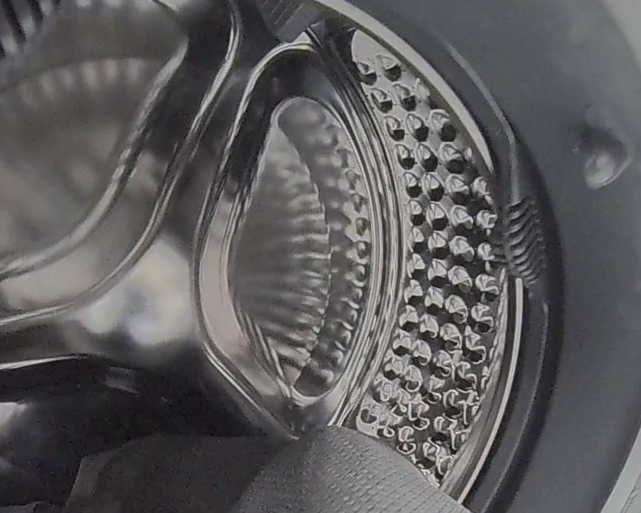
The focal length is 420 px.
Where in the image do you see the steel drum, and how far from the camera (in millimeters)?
(66, 215), 265 millimeters

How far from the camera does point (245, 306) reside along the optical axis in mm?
348

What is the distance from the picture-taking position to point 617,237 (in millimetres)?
114

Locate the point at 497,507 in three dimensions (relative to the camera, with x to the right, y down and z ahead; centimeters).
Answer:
(9.2, 12.7, 17.8)

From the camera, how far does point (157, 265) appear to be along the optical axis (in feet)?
0.980

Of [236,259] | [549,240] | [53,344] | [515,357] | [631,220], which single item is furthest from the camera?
[236,259]

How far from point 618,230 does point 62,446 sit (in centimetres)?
38.1

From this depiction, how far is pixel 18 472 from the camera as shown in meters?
0.277

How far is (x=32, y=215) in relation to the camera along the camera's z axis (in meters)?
0.257

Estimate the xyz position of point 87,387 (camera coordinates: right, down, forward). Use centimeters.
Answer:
(-18.1, 9.3, 29.1)

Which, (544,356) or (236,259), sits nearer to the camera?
(544,356)

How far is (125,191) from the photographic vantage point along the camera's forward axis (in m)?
0.282

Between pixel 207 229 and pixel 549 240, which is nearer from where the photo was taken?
pixel 549 240

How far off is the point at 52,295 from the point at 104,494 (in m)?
0.138

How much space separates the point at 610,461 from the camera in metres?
0.138

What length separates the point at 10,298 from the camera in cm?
25.5

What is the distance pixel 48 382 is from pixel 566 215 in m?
0.340

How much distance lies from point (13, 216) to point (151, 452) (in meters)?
0.185
